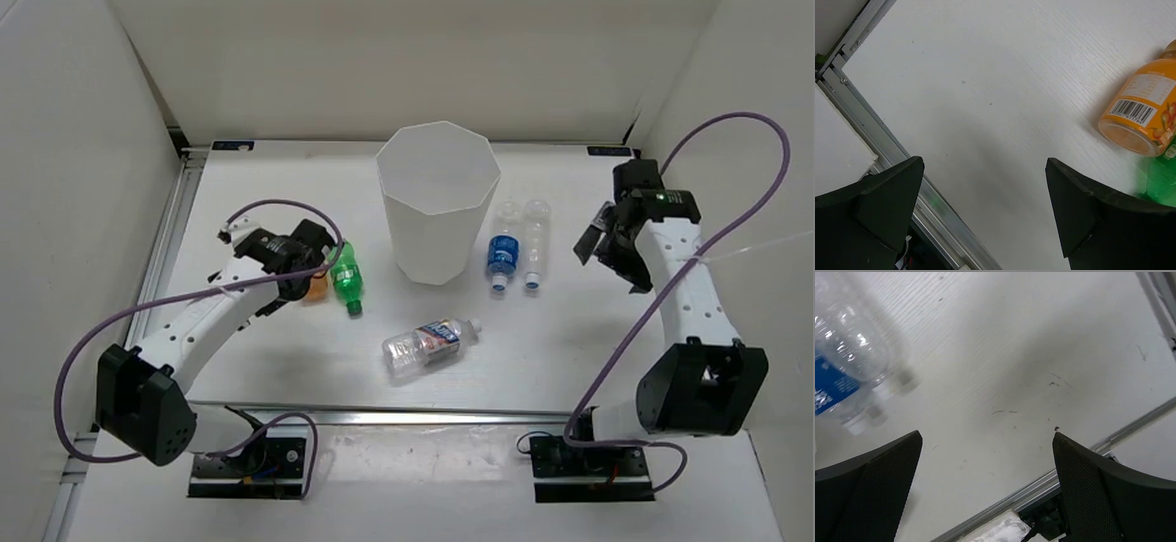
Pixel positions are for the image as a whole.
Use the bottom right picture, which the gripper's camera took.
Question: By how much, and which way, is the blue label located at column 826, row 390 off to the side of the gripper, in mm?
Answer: Estimate: 180 mm to the left.

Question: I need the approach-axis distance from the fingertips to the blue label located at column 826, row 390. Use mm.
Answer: Looks like 86 mm.

